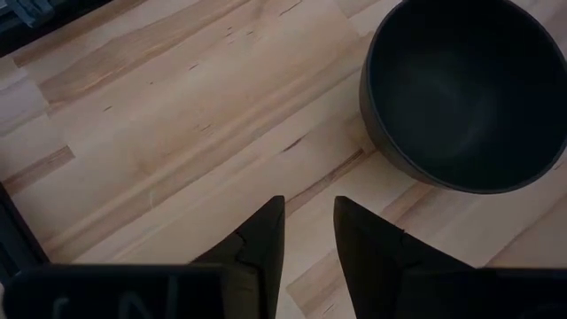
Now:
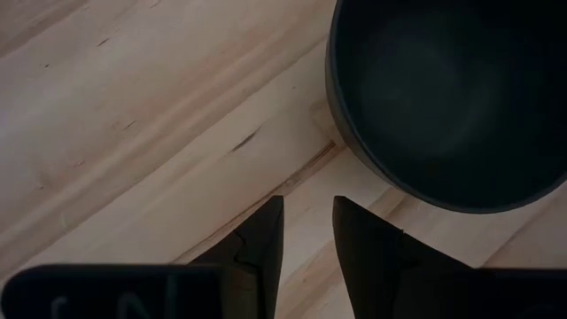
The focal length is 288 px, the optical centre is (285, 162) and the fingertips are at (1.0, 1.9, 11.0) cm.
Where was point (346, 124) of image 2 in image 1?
[379, 128]
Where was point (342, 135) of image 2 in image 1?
[373, 139]
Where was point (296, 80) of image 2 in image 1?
[334, 100]
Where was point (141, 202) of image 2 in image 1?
[210, 187]
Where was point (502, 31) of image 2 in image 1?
[496, 67]
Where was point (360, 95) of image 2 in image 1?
[385, 112]
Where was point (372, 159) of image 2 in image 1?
[403, 155]
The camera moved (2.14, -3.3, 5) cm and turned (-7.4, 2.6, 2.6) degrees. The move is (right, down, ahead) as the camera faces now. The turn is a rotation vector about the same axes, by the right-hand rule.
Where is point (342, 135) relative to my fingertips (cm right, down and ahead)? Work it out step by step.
Same point in image 1: (373, 139)
Lens distortion: small
Corrected for the turn = (373, 139) rotated by (7.4, -2.6, -2.6) degrees = (358, 98)
Disparity in y = 98 − 135 = -37 px
Pixels from centre = 98 − 162 = -64 px
Depth = (focal length × move down − pixels from centre × move ahead) ÷ disparity = (288 × (-3.3) − (-64) × 5) ÷ (-37) = (-950.4 − (-320)) ÷ (-37) = -630.4 ÷ (-37) = 17.0 cm
Right of the camera = (x − centre x) × depth ÷ focal length = (342 − 285) × 17.0 ÷ 288 = 3.4 cm
Down from the camera = (y − centre y) × depth ÷ focal length = (135 − 162) × 17.0 ÷ 288 = -1.6 cm
Offset = (right, down, depth) − fingertips = (3.4, -1.6, 17.0) − (1.0, 1.9, 11.0) = (2.4, -3.5, 6.0) cm
Between the fingers? no
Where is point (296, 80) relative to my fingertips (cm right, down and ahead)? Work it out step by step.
Same point in image 1: (334, 100)
Lens distortion: small
Corrected for the turn = (334, 100) rotated by (7.4, -2.6, -2.6) degrees = (318, 58)
Disparity in x = 318 − 296 = 22 px
Pixels from centre = 318 − 285 = 33 px
Depth = (focal length × move right − pixels from centre × move ahead) ÷ disparity = (288 × 2.14 − 33 × 5) ÷ 22 = (616.32 − 165) ÷ 22 = 451.32 ÷ 22 = 20.5 cm
Right of the camera = (x − centre x) × depth ÷ focal length = (296 − 285) × 20.5 ÷ 288 = 0.8 cm
Down from the camera = (y − centre y) × depth ÷ focal length = (80 − 162) × 20.5 ÷ 288 = -5.8 cm
Offset = (right, down, depth) − fingertips = (0.8, -5.8, 20.5) − (1.0, 1.9, 11.0) = (-0.2, -7.7, 9.5) cm
Between the fingers? no
